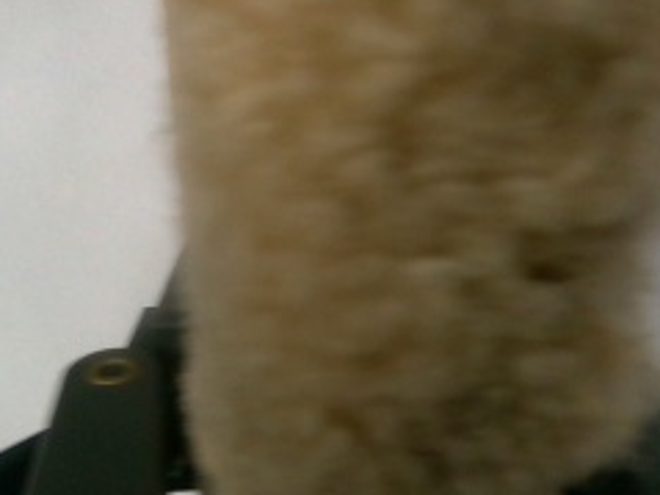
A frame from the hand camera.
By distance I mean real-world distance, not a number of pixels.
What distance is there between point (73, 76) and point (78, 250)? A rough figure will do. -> 0.06 m
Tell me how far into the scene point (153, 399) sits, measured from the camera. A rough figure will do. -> 0.07 m
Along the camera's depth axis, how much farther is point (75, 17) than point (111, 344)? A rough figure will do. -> 0.05 m
